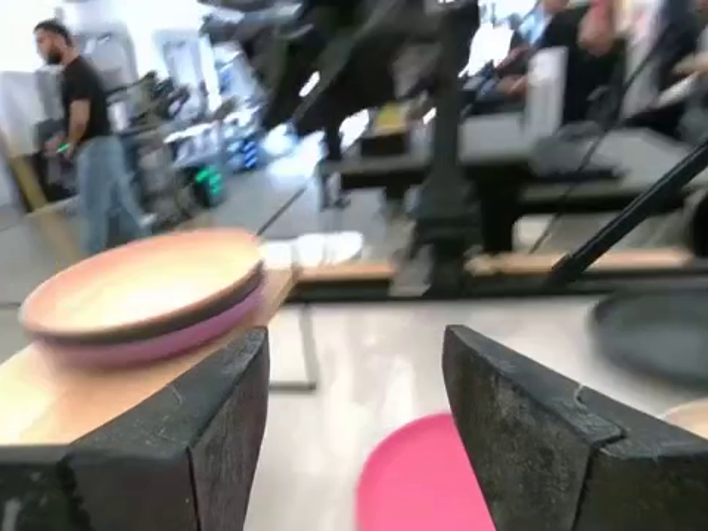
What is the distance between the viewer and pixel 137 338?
31.1 cm

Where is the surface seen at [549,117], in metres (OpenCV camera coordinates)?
(1.103, -0.842, 2.794)

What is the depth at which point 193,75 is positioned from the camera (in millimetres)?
4779

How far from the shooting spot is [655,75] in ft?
10.027

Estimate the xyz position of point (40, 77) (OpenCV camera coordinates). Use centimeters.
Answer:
(-327.7, -196.8, 473.6)

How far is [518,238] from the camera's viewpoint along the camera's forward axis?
38.46 inches

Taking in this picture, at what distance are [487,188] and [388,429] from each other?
2.042 ft

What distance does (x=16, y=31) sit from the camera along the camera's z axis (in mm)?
4591

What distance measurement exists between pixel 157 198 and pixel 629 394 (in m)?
4.187

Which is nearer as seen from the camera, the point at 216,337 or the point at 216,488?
the point at 216,488

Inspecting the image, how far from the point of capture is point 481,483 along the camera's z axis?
0.298ft

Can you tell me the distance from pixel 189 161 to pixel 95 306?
4424 mm

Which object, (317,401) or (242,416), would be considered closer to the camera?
(242,416)

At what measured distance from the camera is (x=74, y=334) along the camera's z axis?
12.06 inches

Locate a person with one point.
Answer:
(86,133)

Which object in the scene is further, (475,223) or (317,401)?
(475,223)

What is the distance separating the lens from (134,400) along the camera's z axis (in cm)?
29.8

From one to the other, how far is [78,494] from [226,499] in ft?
0.134
